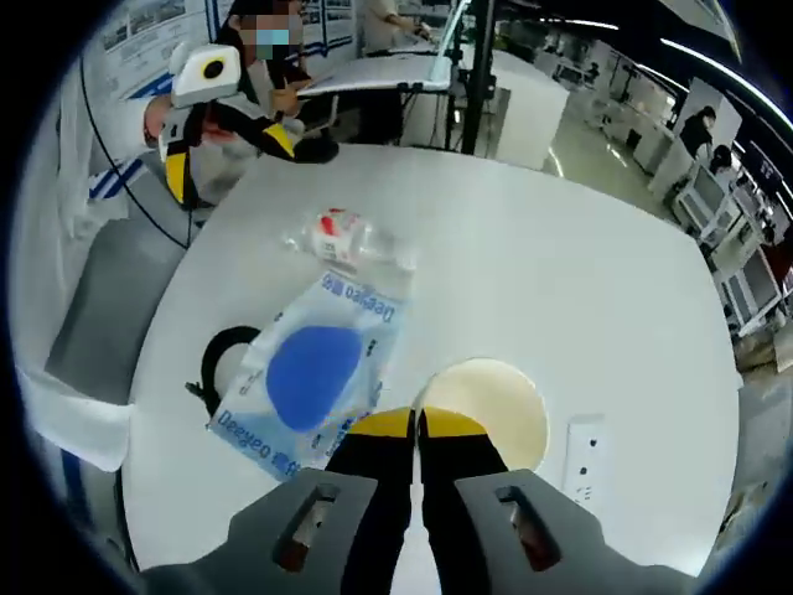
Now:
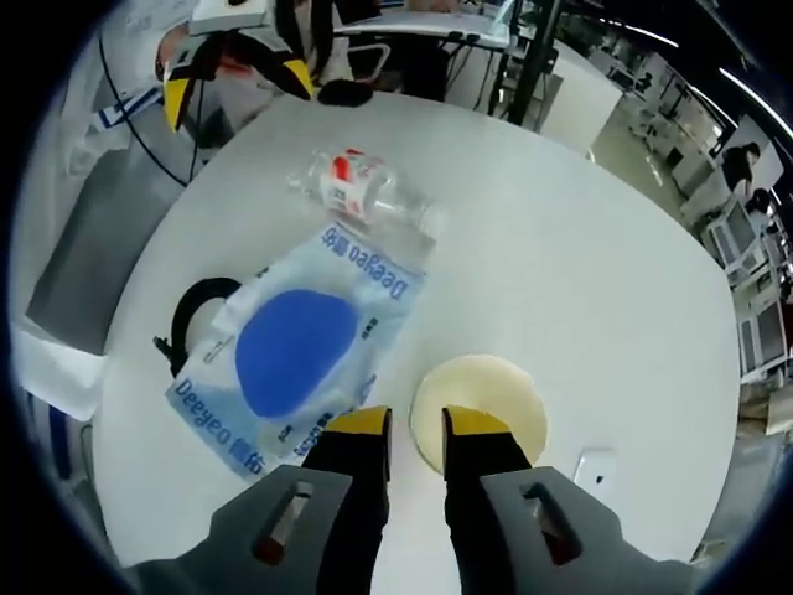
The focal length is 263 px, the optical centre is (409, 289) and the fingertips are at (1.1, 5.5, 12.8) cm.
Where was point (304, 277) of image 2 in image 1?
[312, 316]
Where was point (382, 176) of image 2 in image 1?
[362, 228]
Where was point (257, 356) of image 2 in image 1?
[284, 383]
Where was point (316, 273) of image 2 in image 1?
[321, 311]
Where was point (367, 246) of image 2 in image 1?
[358, 284]
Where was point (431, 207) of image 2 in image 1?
[406, 245]
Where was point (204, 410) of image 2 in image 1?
[245, 433]
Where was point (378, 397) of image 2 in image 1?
[389, 401]
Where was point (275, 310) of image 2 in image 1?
[294, 345]
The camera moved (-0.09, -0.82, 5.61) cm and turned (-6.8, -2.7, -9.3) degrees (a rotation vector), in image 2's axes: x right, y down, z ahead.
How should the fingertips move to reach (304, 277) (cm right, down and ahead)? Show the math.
Match in image 1: (312, 316)
Lens distortion: small
Corrected for the turn = (312, 316) rotated by (6.8, 2.7, 9.3) degrees = (325, 270)
Parallax in x = 325 - 304 = 21 px
Pixels from centre = 325 - 409 = -84 px
Depth = (focal length · move right - pixels from centre · move ahead) / parallax = (263 · (-0.09) - (-84) · 5.61) / 21 = (-23.67 - (-471.24)) / 21 = 447.57 / 21 = 21.3 cm
Right of the camera ≈ -9.1 cm
Down from the camera ≈ -1.0 cm
From the fingertips = (right, down, depth) - fingertips = (-9.1, -1.0, 21.3) - (1.1, 5.5, 12.8) = (-10.2, -6.5, 8.5) cm
Is that point where the fingertips would close? no
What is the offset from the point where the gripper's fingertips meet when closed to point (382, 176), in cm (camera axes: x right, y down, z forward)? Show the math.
Match in image 1: (362, 228)
Lens distortion: too large to triangulate
Depth by eye ≈ 20.4 cm
Right of the camera ≈ -2.3 cm
Down from the camera ≈ -9.4 cm
From the fingertips = (right, down, depth) - fingertips = (-2.3, -9.4, 20.4) - (1.1, 5.5, 12.8) = (-3.4, -14.9, 7.6) cm
Is that point where the fingertips would close? no
